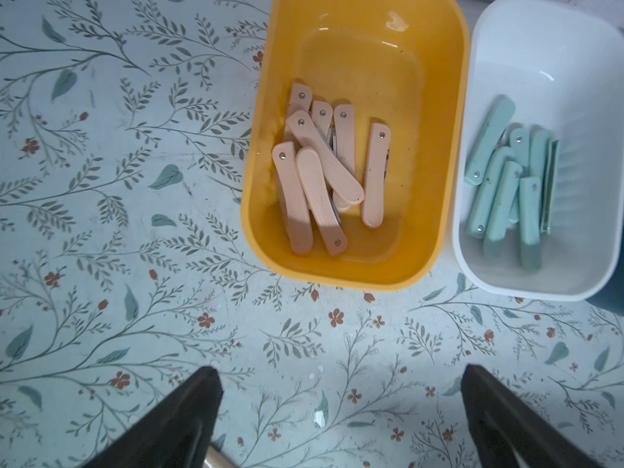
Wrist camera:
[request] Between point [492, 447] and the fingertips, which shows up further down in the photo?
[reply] Point [492, 447] is further down in the photo.
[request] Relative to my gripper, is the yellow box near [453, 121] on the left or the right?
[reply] Confirmed: right.
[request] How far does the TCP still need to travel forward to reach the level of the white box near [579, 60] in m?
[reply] 0.250 meters ahead.
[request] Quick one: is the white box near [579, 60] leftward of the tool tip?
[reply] no
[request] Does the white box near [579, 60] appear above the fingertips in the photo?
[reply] Yes.
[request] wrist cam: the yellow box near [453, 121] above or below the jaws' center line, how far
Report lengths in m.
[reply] 0.066 meters up in the wrist view.
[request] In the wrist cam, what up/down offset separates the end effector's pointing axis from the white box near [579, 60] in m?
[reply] Should be 0.114 meters up.
